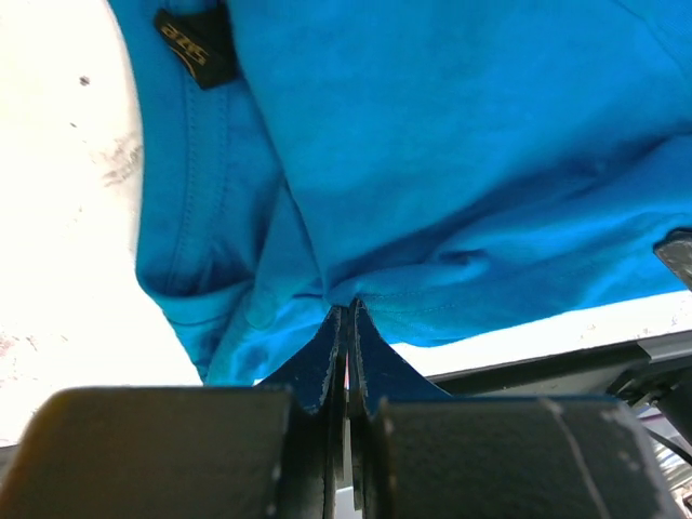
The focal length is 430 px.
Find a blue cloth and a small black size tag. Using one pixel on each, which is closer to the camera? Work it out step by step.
Blue cloth: pixel (471, 167), depth ~ 14.5 cm
Small black size tag: pixel (200, 38), depth ~ 9.7 cm
Comparison: 9.7 < 14.5
Closer to the camera: small black size tag
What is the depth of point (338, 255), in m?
0.147
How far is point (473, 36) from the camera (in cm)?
11.4
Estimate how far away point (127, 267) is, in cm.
14.3
